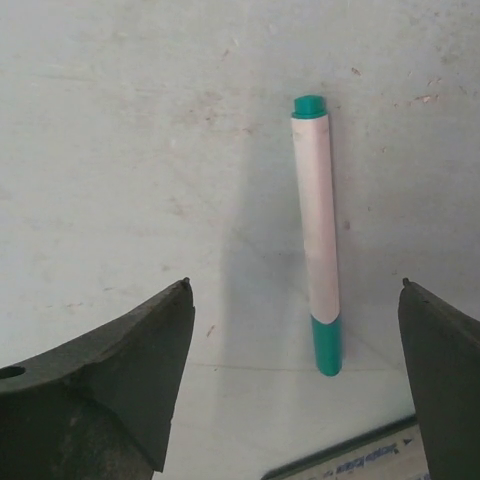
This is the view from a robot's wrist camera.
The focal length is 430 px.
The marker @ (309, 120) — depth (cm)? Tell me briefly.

The depth is 15 cm.

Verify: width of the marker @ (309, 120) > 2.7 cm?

no

